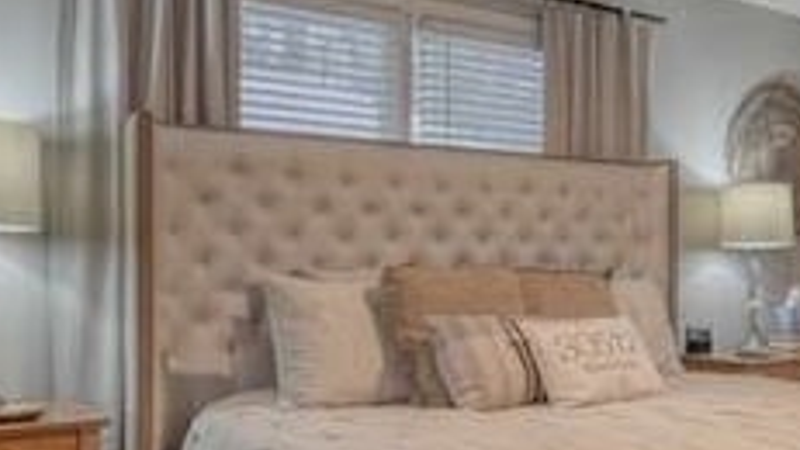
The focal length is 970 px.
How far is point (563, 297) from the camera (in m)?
3.379
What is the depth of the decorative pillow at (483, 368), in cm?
289.8
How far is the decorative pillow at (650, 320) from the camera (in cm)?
371.1
